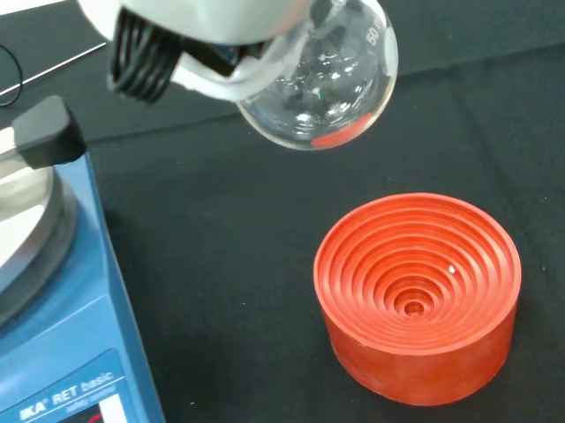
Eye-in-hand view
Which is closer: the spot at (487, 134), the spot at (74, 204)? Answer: The spot at (74, 204)
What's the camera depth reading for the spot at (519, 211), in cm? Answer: 33.2 cm
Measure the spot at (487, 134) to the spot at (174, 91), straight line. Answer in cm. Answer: 28.3 cm
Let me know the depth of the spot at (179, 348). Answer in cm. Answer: 31.3 cm
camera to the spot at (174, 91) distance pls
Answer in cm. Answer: 50.8 cm
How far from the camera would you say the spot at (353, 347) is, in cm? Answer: 25.4 cm
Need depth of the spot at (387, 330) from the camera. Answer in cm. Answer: 26.0 cm
